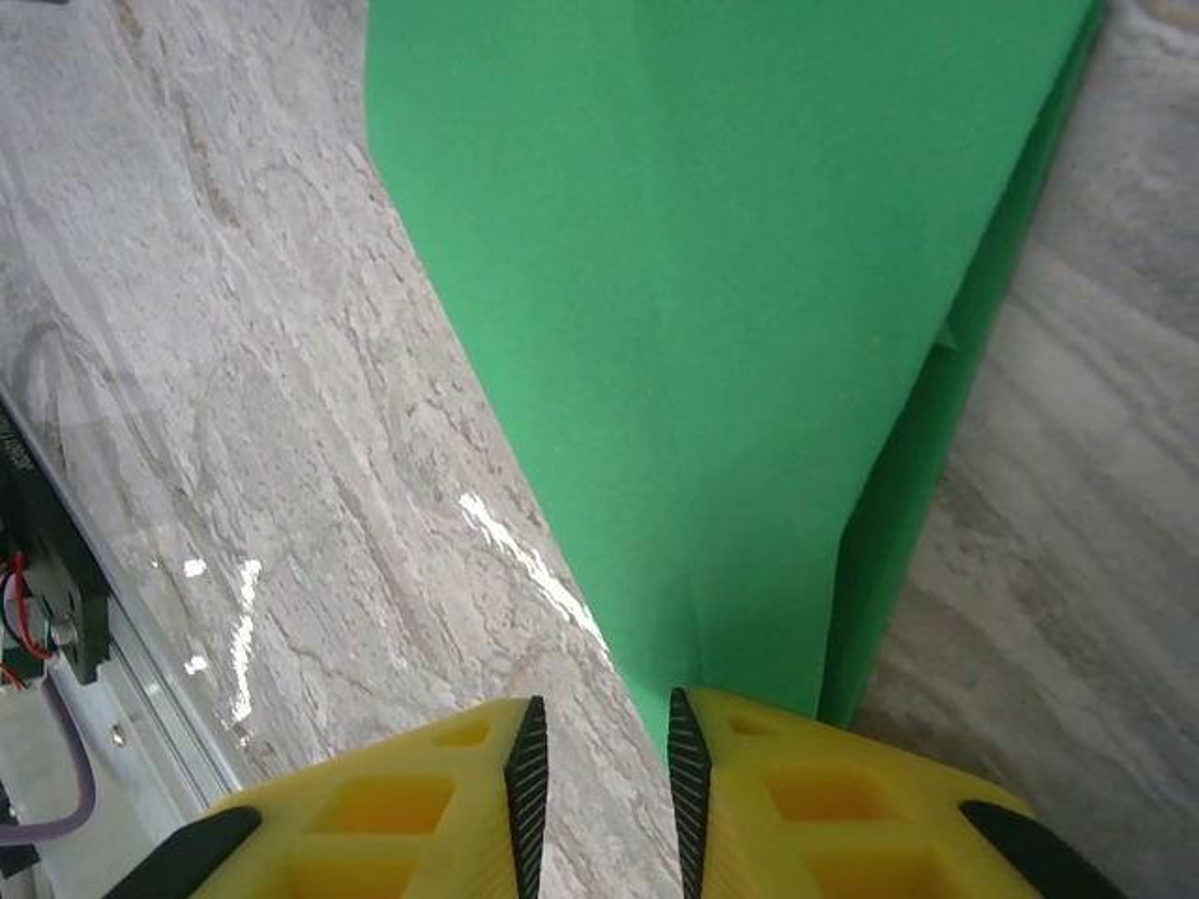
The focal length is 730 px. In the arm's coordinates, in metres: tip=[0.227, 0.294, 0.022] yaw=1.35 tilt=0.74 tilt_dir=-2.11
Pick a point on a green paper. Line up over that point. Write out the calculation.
Green paper: pixel (718, 233)
Going straight down, the gripper lands at: (656, 695)
Gap right in the picture ~ 0.010 m
Gap up in the picture ~ 0.060 m
Picture right, in the arm's axes = (cos(yaw), sin(yaw)) = (cos(1.35), sin(1.35)) = (0.219, 0.976)
Picture up, in the arm's axes = (-sin(yaw), cos(yaw)) = (-0.976, 0.219)
Move = gap right * picture right + gap up * picture up = 0.010 * (0.219, 0.976) + 0.060 * (-0.976, 0.219) = (-0.056, 0.023) m
New position = tip + move = (0.227, 0.294) + (-0.056, 0.023) = (0.171, 0.317) m
Length of the move = sqrt((-0.056)**2 + 0.023**2) = 0.061 m
Lined up before moving (within 0.02 m)? 0.061 >= 0.02, so no
